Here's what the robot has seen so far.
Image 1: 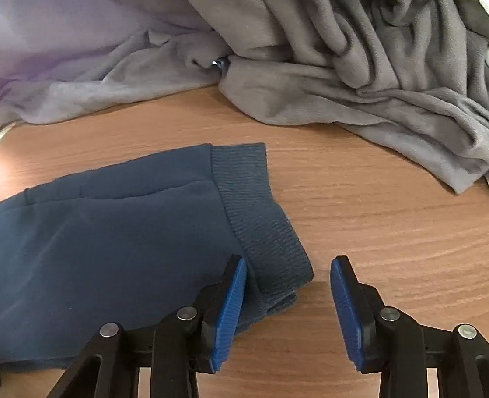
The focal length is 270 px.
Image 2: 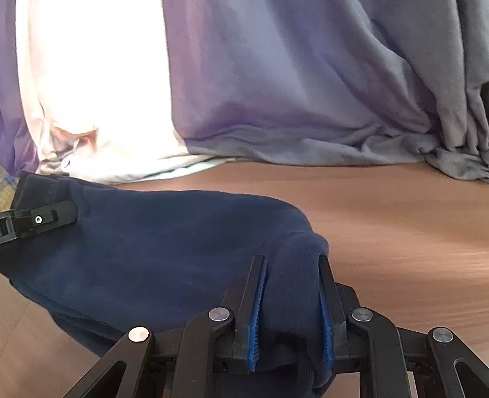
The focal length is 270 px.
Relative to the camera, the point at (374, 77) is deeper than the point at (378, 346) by 13.0 inches.
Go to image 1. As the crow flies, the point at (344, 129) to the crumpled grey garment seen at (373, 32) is 3.2 inches.
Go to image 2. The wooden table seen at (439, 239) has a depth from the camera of 11.4 inches.
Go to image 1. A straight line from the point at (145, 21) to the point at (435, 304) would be 13.8 inches long.
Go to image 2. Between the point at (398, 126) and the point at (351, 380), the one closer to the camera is the point at (351, 380).
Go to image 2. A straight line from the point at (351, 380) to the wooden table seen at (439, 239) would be 8.8 inches long.
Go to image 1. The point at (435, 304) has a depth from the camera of 4.5 inches.
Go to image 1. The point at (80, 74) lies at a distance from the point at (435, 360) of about 15.7 inches.
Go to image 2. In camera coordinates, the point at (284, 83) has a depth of 16.8 inches.
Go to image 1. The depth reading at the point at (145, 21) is 9.1 inches.
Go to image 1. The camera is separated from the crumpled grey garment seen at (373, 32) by 5.6 inches.
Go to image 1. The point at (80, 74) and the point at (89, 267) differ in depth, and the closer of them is the point at (89, 267).
